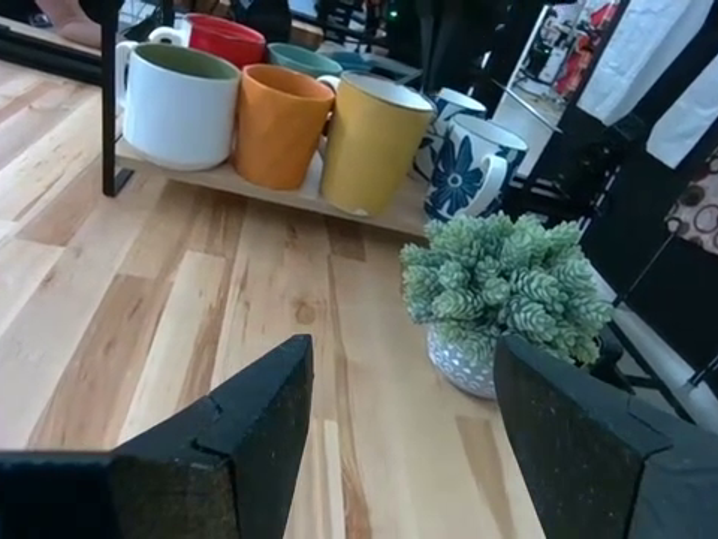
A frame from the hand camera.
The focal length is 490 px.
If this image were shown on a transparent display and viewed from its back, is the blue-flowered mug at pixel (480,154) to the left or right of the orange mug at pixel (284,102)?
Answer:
left
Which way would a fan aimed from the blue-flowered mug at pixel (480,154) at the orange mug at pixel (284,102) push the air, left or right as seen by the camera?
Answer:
left
